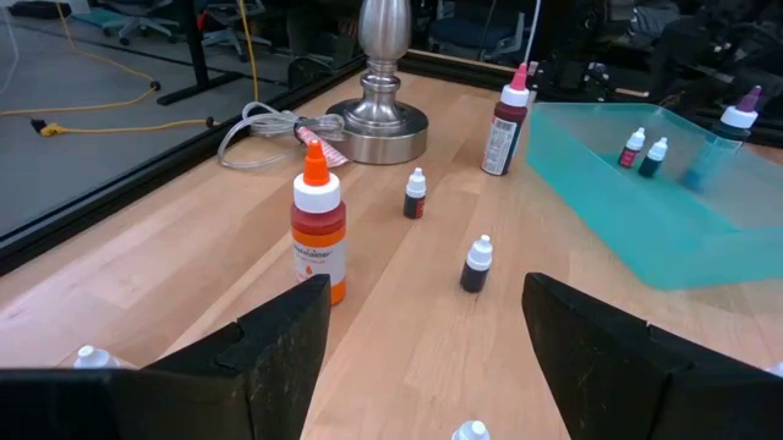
The straight-line distance between the gripper tips and the tiny bottle at pixel (x=417, y=181) is 25.6 cm.
In tool coordinates, the vertical delta from the gripper's pointing axis to the pink-topped bottle at pixel (x=512, y=105) is 3.2 cm up.
The axial distance from the jaws to the teal tray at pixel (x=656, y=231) is 19.7 cm.
Ignoring sideways offset, the pink-topped bottle at pixel (x=512, y=105) is ahead of the fingertips along the approach axis by 32.7 cm.
For the fingertips to be even with the orange-topped bottle at pixel (x=319, y=207), the arm must advance 12.6 cm.
